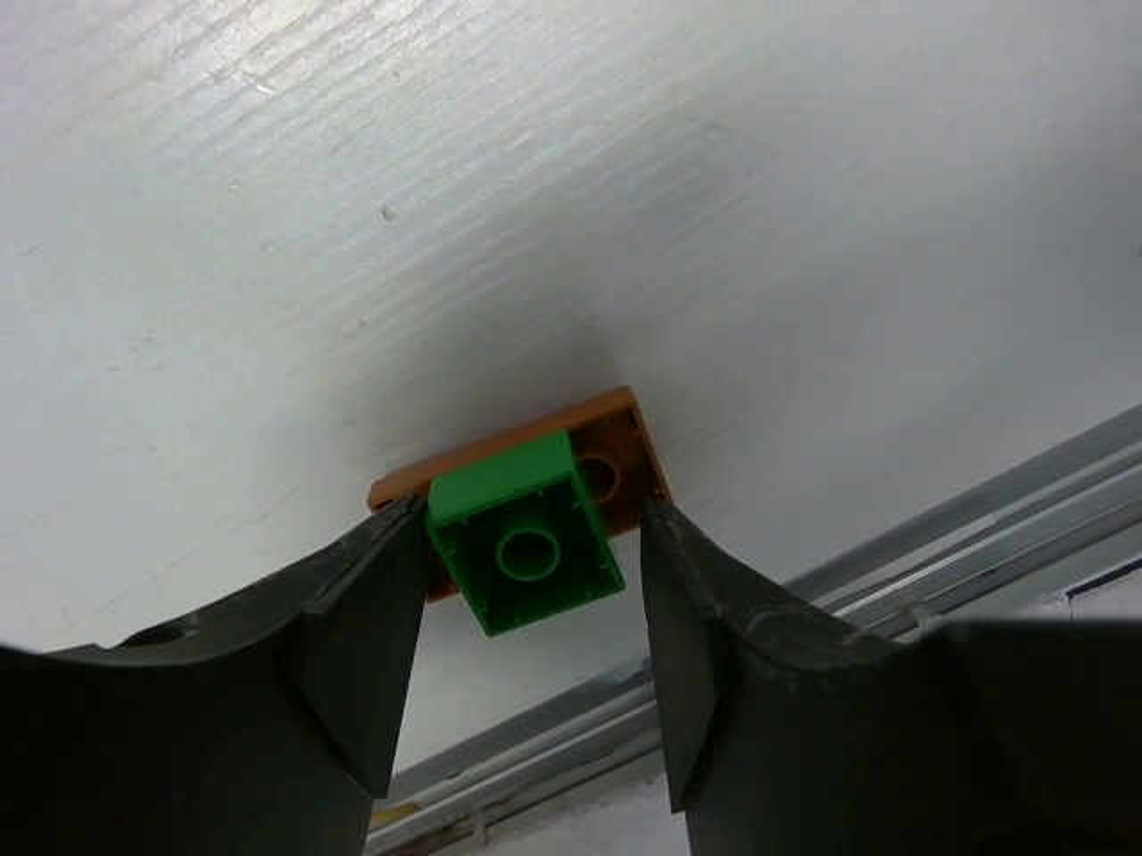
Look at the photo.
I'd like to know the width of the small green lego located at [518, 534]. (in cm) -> 3.2 cm
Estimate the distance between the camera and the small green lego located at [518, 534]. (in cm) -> 14.7 cm
